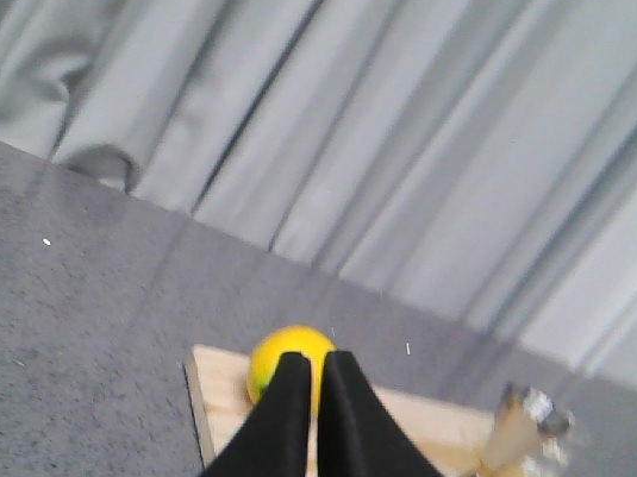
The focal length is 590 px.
<question>Has the point at (443, 391) got more than 30 cm of space between it and the camera?</question>
<answer>Yes.</answer>
<question>depth from camera for the point at (169, 361)
I need it in centimetres. Tell me briefly.</question>
<answer>Maybe 47.8 cm.</answer>
<question>what is distance of the point at (286, 296) to the camera
I need it in centimetres. Tell me briefly.</question>
<answer>The camera is 72.6 cm from the point at (286, 296).</answer>
<question>How much distance separates the camera from the point at (123, 340) in centimetres? Tell me briefly.</question>
<answer>Maybe 46.8 cm.</answer>
